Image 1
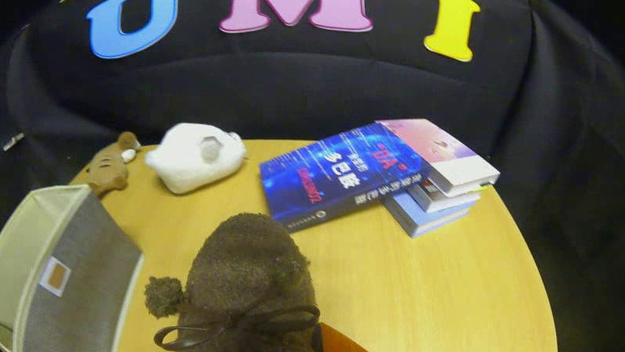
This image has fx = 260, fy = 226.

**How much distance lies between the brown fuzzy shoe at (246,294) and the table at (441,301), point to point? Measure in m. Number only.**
0.309

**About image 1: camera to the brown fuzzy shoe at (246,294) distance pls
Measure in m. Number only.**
0.113

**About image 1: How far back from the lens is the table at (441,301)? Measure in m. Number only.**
0.288

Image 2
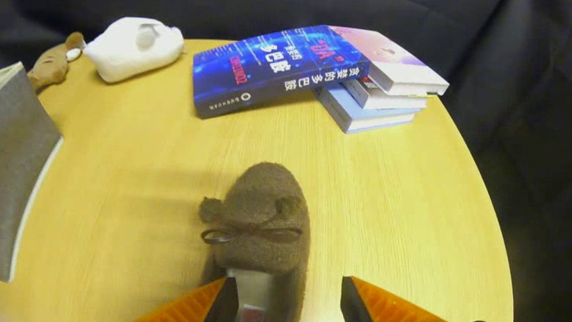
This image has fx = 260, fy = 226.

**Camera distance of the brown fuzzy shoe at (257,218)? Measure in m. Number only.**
0.201

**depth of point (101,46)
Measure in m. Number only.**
0.329

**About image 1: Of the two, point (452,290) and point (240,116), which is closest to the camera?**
point (452,290)

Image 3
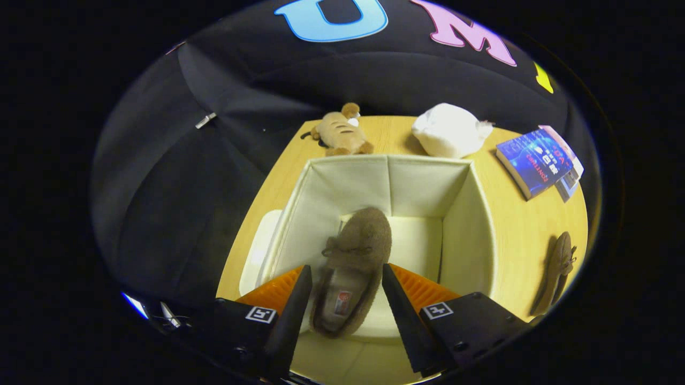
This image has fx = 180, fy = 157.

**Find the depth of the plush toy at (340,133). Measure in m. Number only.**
0.408

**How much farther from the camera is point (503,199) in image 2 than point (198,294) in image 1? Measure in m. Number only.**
0.534

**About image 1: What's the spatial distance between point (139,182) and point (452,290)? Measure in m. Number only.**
0.684

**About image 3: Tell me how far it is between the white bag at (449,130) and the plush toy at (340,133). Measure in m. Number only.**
0.257

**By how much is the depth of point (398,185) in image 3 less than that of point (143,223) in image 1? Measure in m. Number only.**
0.193

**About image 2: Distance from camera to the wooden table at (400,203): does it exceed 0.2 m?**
yes

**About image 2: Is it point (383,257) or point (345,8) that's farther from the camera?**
point (345,8)

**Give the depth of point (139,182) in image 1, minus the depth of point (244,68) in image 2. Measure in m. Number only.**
0.145

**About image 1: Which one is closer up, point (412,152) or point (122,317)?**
point (122,317)

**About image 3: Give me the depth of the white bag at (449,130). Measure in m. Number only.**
0.276

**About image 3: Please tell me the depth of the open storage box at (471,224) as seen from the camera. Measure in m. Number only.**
0.148

